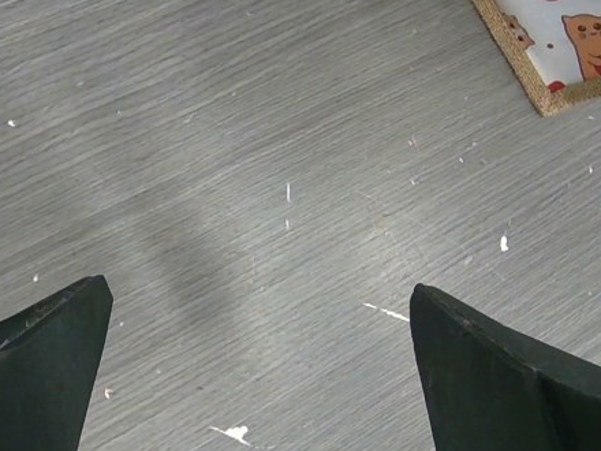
**Question:** please estimate depth for the spot at pixel 0,294
I need it in metres.
**Answer:** 0.236

**Question:** Order the spot at pixel 481,330 and the spot at pixel 138,339 by distance to the camera: which is closest?
**Answer:** spot at pixel 481,330

**Question:** the spot at pixel 336,313 or the spot at pixel 8,431 nearer to camera
**Answer:** spot at pixel 8,431

**Question:** From this vantage point, how far off is the spot at pixel 53,386? I need it in metres.
**Answer:** 0.107

